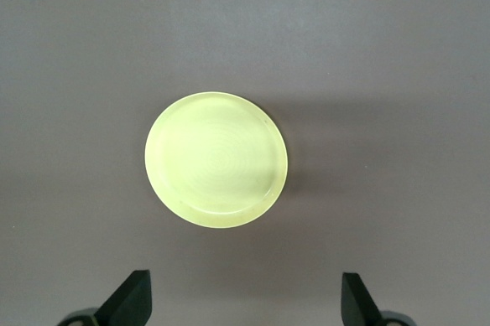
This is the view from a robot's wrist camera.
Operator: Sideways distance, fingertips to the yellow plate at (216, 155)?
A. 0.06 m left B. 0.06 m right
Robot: A.
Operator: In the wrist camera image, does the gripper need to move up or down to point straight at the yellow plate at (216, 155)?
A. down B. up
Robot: B.
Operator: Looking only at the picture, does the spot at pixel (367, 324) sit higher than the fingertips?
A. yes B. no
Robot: B.
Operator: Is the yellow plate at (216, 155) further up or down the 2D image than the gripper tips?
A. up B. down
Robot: A.
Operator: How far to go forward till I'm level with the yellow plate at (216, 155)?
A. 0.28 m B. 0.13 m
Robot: A.
